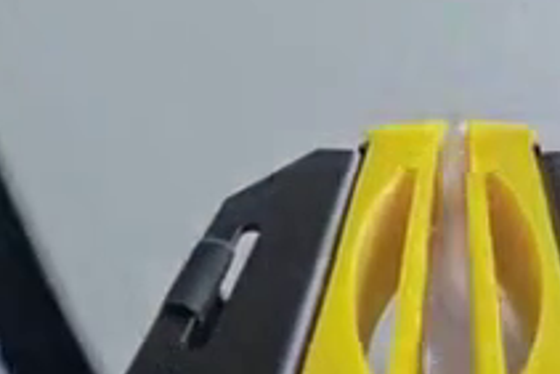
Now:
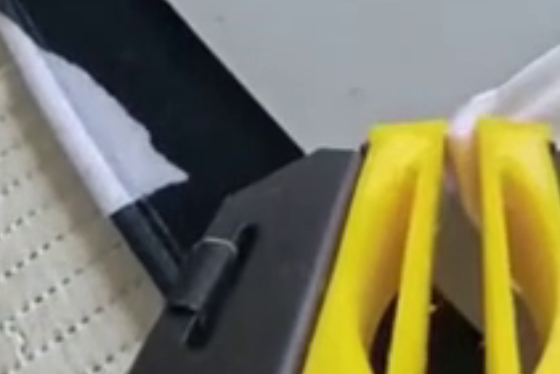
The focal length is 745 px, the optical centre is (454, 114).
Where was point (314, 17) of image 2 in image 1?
[150, 283]
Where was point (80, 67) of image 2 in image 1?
out of view
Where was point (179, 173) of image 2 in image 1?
out of view
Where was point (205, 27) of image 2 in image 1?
[58, 265]
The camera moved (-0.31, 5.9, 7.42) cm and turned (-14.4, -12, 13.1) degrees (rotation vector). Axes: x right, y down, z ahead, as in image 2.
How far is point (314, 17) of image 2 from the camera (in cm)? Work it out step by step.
Same point in image 1: (150, 283)
Lens distortion: too large to triangulate
Depth by eye ≈ 32.5 cm
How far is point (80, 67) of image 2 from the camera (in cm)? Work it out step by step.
Same point in image 1: out of view, so can't triangulate
Depth by eye ≈ 31.4 cm
